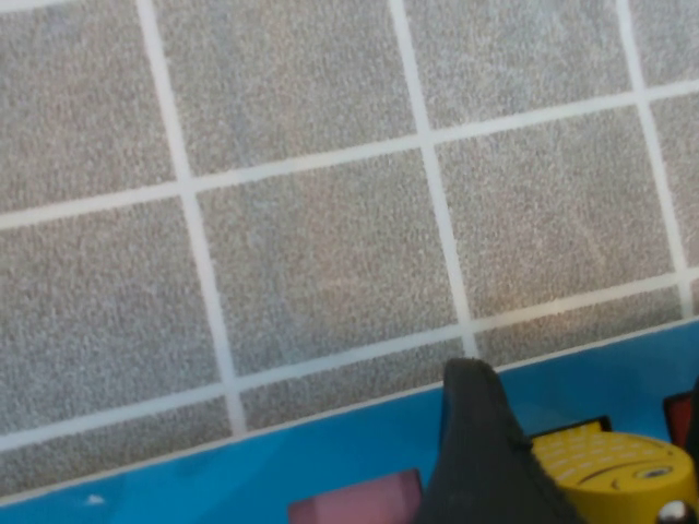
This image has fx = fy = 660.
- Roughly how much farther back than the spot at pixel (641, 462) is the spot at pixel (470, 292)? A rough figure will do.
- Roughly 32 mm.
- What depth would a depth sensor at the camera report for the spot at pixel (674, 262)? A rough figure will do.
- Roughly 147 mm.
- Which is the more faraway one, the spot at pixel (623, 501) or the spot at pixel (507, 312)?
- The spot at pixel (507, 312).
